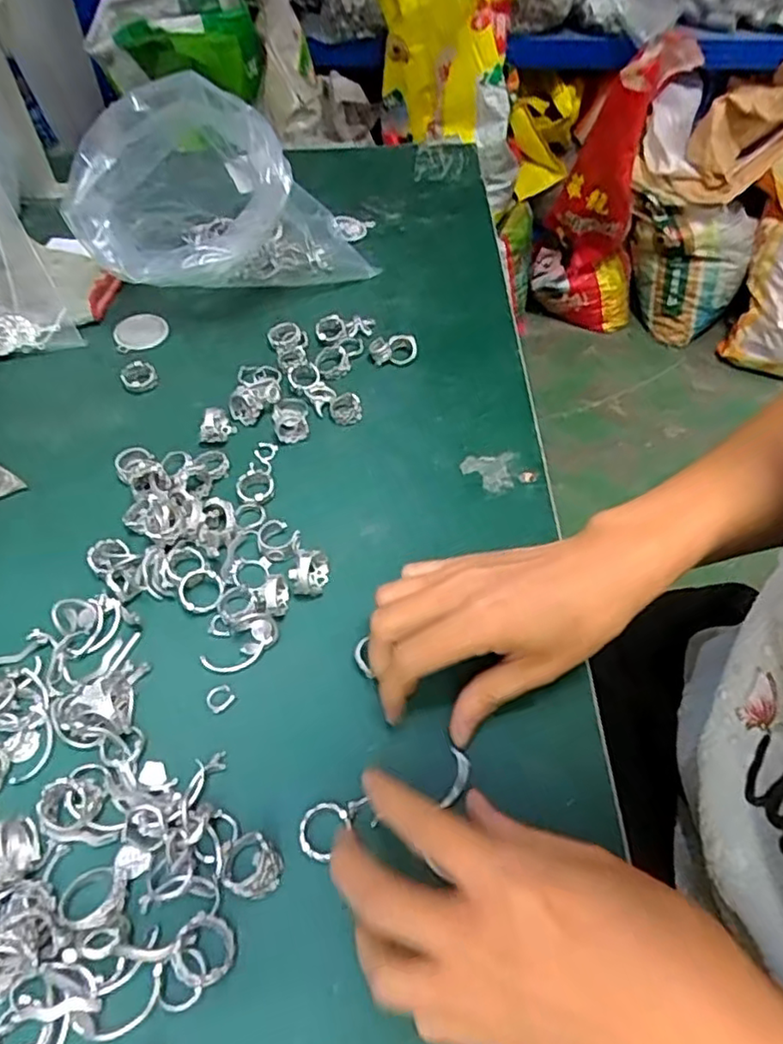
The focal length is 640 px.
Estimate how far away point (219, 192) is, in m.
0.432
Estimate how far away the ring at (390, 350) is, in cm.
46.9
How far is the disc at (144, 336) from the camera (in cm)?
49.4
